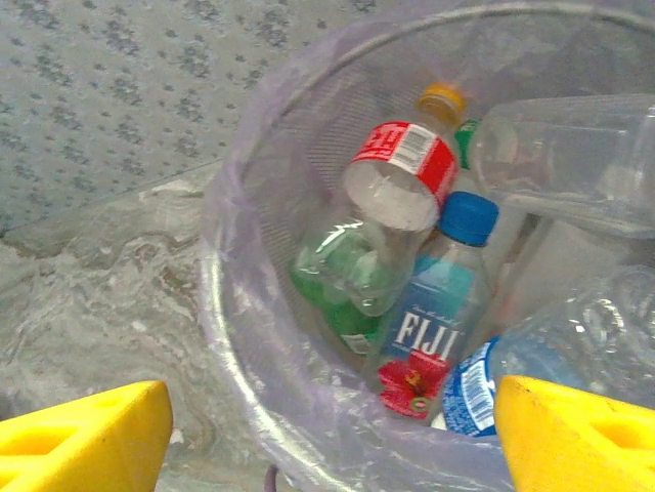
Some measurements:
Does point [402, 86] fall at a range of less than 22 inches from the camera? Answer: Yes
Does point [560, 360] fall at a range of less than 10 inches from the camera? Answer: Yes
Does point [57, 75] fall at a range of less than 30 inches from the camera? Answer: Yes
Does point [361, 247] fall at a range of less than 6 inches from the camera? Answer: No
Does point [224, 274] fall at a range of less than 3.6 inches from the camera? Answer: No
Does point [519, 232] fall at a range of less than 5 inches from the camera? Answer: No
